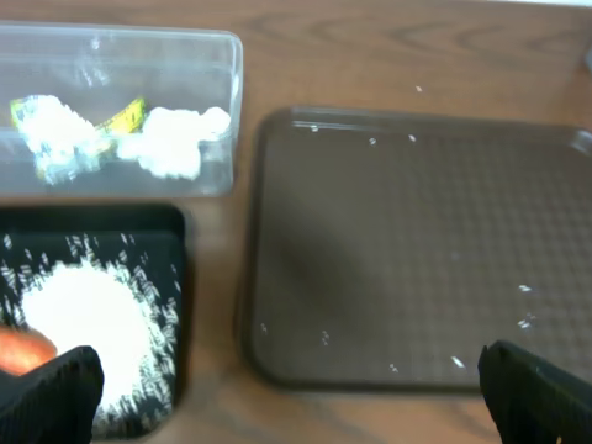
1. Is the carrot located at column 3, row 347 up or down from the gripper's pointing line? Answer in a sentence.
For pointing at the carrot located at column 3, row 347, the required vertical shift in the gripper's frame is down.
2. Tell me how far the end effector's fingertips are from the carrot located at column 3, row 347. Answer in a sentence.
The gap between the jaw tips and the carrot located at column 3, row 347 is about 0.308 m.
